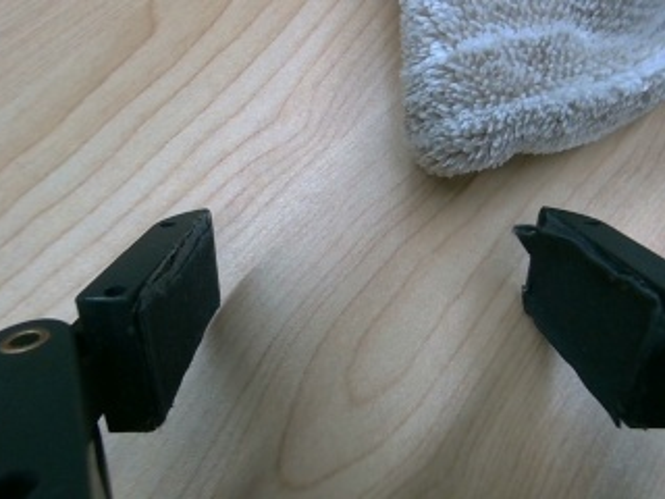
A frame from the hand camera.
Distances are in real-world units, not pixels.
Measure the spot at pixel column 404, row 196 to the spot at pixel column 431, row 433, straight line. Straight line: 57 millimetres.
Measure the spot at pixel column 368, row 107 to the spot at pixel column 279, row 252, straight line. Straight line: 50 millimetres.
Measure the spot at pixel column 117, row 242 to the spot at pixel column 449, row 104, straight line. Straight line: 88 millimetres.
Need the farther of the spot at pixel column 449, row 104 and the spot at pixel column 117, row 242 from the camera. The spot at pixel column 117, row 242 is deeper.
